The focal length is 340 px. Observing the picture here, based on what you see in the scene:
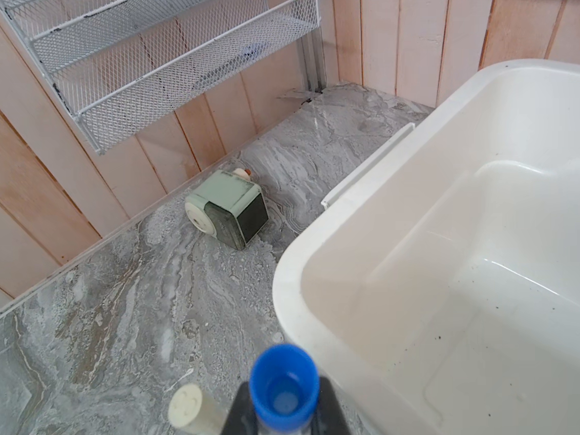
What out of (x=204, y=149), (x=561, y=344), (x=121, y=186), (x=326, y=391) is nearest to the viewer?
(x=326, y=391)

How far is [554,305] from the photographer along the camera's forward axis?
11.37 inches

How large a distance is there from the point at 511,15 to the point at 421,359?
1.160 feet

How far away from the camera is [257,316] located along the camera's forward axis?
344 millimetres

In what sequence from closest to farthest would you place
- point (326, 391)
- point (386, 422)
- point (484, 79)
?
point (326, 391)
point (386, 422)
point (484, 79)

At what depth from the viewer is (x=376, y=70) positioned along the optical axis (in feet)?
1.799

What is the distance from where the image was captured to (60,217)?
48.2 cm

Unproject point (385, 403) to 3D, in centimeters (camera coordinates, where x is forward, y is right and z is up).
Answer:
(11.7, 3.1, -5.8)

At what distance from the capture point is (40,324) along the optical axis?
1.278 ft

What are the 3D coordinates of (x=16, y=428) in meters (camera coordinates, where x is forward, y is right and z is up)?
(0.317, -0.253, -0.182)

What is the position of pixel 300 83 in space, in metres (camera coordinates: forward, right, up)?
(0.651, 0.017, 0.243)

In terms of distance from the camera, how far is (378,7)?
48.5 cm

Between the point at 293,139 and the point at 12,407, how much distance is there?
43.9 centimetres

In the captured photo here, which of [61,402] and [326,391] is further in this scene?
[61,402]

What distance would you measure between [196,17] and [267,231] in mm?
294

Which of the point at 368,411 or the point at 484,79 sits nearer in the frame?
the point at 368,411

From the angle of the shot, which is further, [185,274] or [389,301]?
[185,274]

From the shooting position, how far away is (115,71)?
42.2 centimetres

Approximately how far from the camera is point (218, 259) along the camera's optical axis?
400 millimetres

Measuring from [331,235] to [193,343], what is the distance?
23.2cm

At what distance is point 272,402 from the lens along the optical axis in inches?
3.24

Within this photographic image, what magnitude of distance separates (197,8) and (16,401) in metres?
0.472
